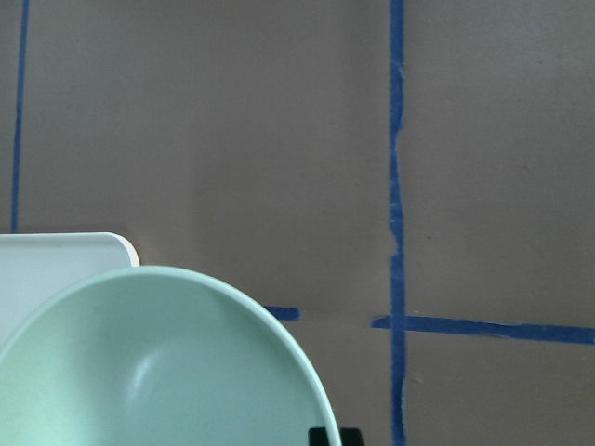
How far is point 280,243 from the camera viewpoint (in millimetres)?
338

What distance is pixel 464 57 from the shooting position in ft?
0.95

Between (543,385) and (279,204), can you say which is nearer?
(543,385)

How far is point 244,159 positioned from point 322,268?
0.11 m

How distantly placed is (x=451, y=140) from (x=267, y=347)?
0.627 ft

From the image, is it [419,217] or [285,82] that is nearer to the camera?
[419,217]

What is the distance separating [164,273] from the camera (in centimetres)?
17.9

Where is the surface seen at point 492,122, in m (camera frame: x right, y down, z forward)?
(0.126, -0.065, 0.281)

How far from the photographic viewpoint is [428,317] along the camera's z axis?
0.951 feet

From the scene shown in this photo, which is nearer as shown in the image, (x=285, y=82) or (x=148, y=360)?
(x=148, y=360)

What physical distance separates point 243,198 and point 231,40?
137mm

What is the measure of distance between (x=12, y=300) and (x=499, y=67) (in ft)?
1.68

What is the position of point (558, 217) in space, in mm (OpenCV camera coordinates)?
(159, -2, 263)

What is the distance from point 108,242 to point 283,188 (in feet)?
0.62

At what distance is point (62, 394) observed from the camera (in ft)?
0.60

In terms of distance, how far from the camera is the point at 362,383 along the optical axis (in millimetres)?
305

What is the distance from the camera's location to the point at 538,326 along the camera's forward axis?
263 millimetres

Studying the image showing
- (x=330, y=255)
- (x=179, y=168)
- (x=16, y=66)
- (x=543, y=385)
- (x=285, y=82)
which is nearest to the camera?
(x=543, y=385)

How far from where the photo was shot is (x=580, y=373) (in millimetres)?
254

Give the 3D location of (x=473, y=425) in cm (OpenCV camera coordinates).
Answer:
(11.2, 13.0, 27.5)

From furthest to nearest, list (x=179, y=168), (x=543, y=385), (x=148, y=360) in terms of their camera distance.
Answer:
(x=179, y=168) > (x=543, y=385) > (x=148, y=360)

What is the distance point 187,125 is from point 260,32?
0.10m

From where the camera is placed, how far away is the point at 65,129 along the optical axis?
44.6 cm
